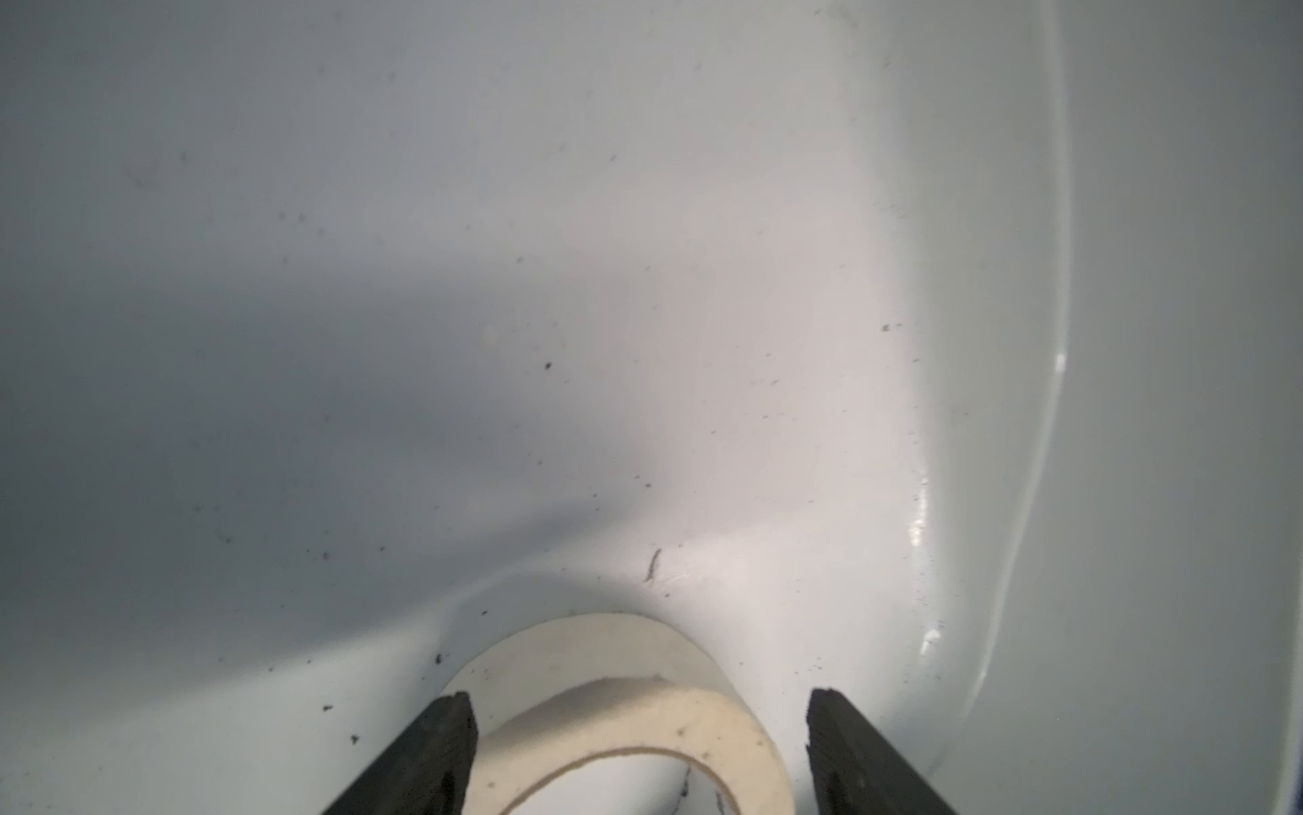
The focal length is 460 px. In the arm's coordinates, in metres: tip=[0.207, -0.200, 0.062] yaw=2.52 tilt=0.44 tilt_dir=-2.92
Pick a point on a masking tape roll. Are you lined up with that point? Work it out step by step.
Masking tape roll: at (594, 686)
Where the gripper would land: (598, 577)
Gap right in the picture: about -0.009 m
Gap up in the picture: about -0.010 m
Picture right, in the arm's axes = (cos(yaw), sin(yaw)) = (cos(2.52), sin(2.52)) = (-0.813, 0.582)
Picture up, in the arm's axes = (-sin(yaw), cos(yaw)) = (-0.582, -0.813)
Move = gap right * picture right + gap up * picture up = -0.009 * (-0.813, 0.582) + (-0.010) * (-0.582, -0.813) = (0.013, 0.003) m
New position = tip + move = (0.207, -0.200) + (0.013, 0.003) = (0.220, -0.197) m
Length of the move = sqrt(0.013^2 + 0.003^2) = 0.013 m
Lined up (within 0.02 m)? 0.013 < 0.02, so yes
